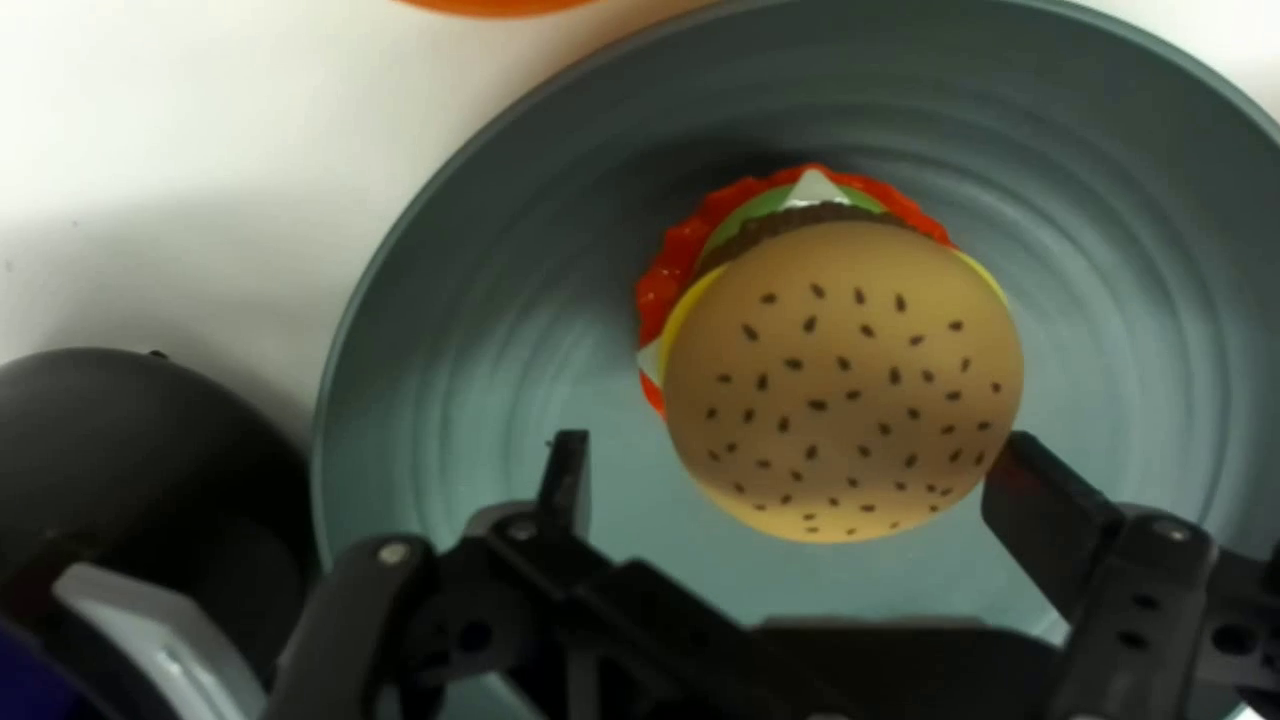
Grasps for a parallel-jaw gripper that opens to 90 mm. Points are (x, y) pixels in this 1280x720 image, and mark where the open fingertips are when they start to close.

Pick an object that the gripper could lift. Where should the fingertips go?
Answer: [[625, 429], [1016, 235]]

